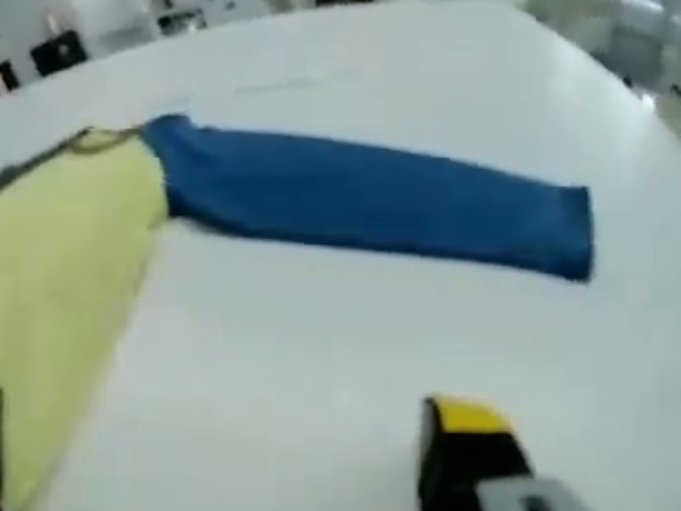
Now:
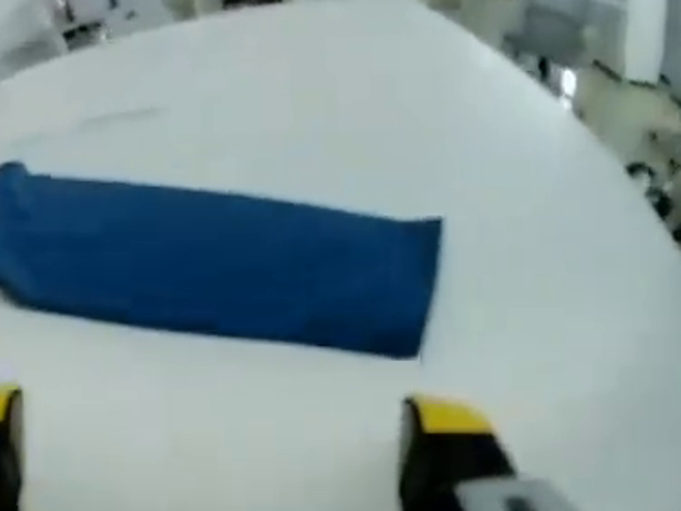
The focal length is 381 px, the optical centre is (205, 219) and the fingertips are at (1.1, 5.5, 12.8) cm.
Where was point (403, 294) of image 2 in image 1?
[570, 240]
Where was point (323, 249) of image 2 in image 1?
[504, 201]
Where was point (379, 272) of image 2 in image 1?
[545, 225]
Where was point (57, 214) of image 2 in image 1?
[240, 158]
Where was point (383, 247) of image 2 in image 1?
[544, 205]
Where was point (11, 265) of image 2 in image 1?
[209, 197]
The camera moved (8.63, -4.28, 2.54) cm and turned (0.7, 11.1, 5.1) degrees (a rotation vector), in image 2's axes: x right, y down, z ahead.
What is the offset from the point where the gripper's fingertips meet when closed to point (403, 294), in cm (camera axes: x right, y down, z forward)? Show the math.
Same point in image 1: (570, 240)
Lens distortion: too large to triangulate
Depth by eye ~ 16.1 cm
Right of the camera ~ 9.4 cm
Down from the camera ~ 3.6 cm
Offset = (right, down, depth) - fingertips = (9.4, 3.6, 16.1) - (1.1, 5.5, 12.8) = (8.3, -1.9, 3.3) cm
If I closed now, would that point be between the fingertips? no
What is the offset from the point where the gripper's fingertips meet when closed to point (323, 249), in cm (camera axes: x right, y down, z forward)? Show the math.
Same point in image 1: (504, 201)
Lens distortion: too large to triangulate
Depth by eye ~ 19.8 cm
Right of the camera ~ 6.3 cm
Down from the camera ~ 1.6 cm
Offset = (right, down, depth) - fingertips = (6.3, 1.6, 19.8) - (1.1, 5.5, 12.8) = (5.2, -3.9, 7.0) cm
If I closed now, would that point be between the fingertips? no
